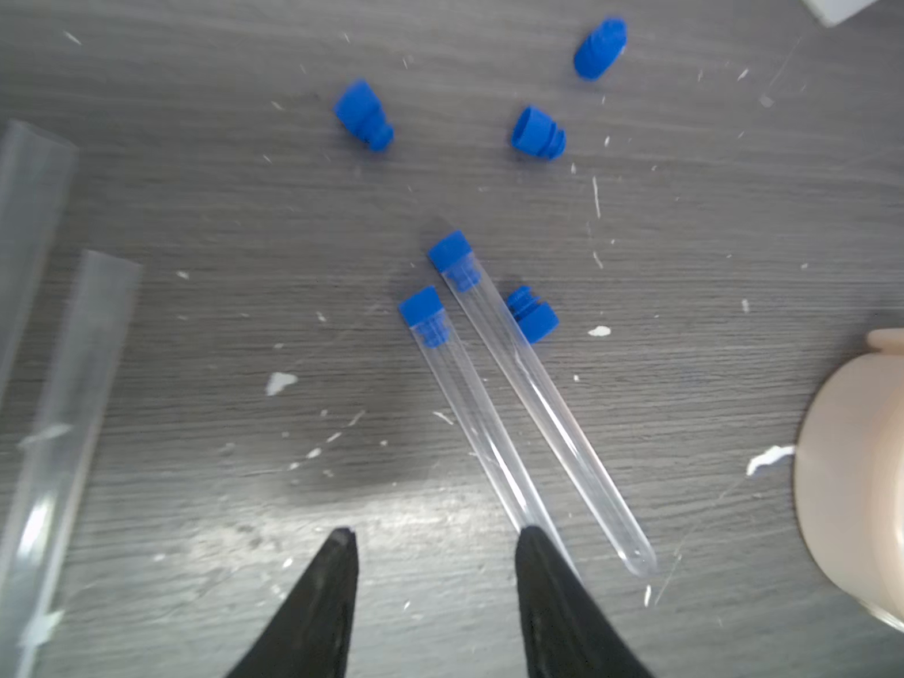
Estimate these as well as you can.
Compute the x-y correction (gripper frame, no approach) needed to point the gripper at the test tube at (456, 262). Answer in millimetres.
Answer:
Aligning the claw with the test tube at (456, 262) in the gripper frame takes 12 mm to the right and 44 mm up.
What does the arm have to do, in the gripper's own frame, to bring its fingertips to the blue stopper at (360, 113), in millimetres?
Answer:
Go 24 mm to the left, 92 mm up and 96 mm forward.
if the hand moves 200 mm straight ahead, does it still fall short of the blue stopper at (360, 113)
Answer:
no
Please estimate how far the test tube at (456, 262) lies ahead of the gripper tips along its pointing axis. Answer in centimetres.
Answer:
Approximately 8.0 cm.
